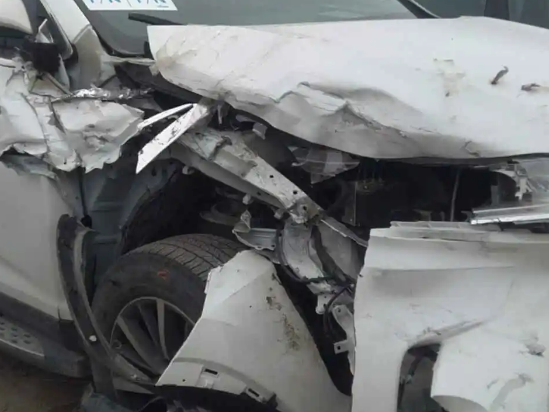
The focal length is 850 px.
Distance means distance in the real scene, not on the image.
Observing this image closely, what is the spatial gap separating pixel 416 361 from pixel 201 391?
0.58 meters

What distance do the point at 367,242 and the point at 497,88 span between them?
0.50 metres

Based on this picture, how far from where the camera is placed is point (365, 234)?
2153mm

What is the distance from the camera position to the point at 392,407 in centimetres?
184

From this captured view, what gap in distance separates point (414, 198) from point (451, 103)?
0.30 metres

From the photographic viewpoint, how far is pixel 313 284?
216 centimetres

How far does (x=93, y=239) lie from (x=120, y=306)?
0.82 feet

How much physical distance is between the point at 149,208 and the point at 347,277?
74cm

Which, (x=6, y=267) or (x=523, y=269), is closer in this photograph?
(x=523, y=269)

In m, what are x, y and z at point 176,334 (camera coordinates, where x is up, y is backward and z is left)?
(-0.37, -2.43, 0.28)

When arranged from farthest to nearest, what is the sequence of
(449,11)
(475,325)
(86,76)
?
(449,11)
(86,76)
(475,325)

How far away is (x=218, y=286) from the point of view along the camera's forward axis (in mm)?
2172

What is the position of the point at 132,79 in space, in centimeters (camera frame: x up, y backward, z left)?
(39, -261, 44)

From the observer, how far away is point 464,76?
2185 millimetres

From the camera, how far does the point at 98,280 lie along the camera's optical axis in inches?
105

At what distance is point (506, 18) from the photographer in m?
5.62

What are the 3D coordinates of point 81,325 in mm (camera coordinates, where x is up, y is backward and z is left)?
(-381, -2681, 614)

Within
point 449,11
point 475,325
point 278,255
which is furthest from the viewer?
point 449,11

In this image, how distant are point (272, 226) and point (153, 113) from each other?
1.72 feet

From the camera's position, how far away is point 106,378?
267cm

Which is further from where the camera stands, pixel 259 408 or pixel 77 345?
pixel 77 345

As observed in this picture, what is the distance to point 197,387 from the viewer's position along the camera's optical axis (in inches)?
83.6

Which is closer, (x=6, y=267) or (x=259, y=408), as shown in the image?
(x=259, y=408)
